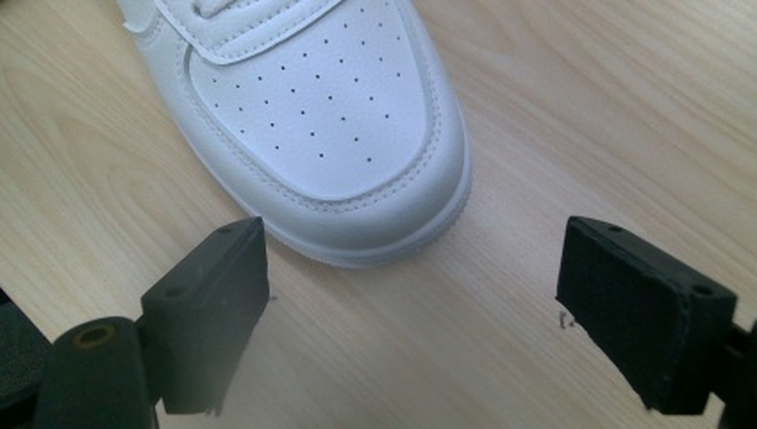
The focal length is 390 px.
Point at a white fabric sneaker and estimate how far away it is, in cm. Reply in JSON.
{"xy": [304, 84], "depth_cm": 11.7}
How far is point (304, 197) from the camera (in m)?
0.121
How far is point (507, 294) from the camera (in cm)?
16.8
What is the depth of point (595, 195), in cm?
17.3
